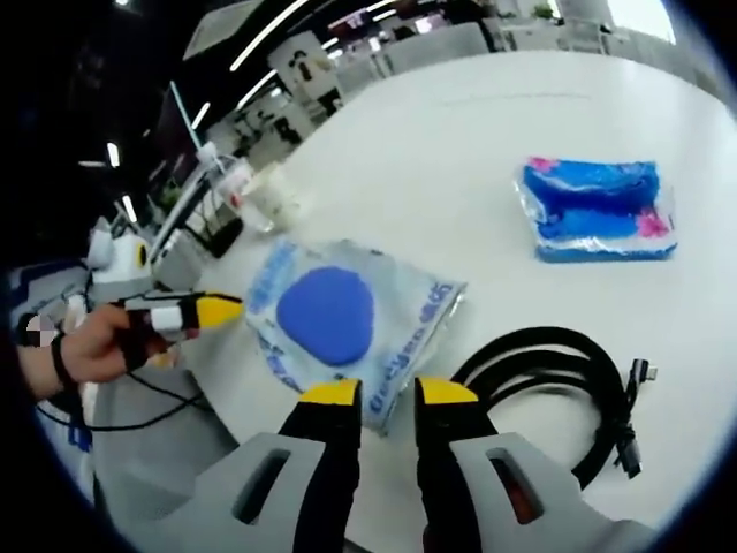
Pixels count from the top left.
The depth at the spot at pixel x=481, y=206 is 19 centimeters.
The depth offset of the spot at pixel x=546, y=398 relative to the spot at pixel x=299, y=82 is -246 centimeters.
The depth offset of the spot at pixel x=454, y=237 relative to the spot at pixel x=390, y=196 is -7 centimeters.
